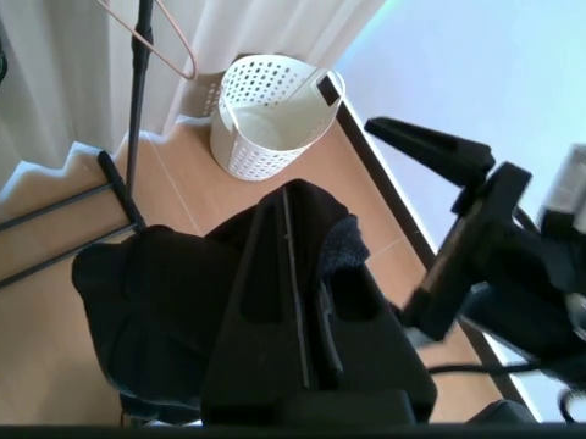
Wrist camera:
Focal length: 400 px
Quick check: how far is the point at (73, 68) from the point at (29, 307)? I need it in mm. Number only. 701
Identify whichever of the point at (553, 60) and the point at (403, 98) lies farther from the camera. point at (403, 98)
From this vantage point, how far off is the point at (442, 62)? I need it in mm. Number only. 1371
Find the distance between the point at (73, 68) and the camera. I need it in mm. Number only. 949
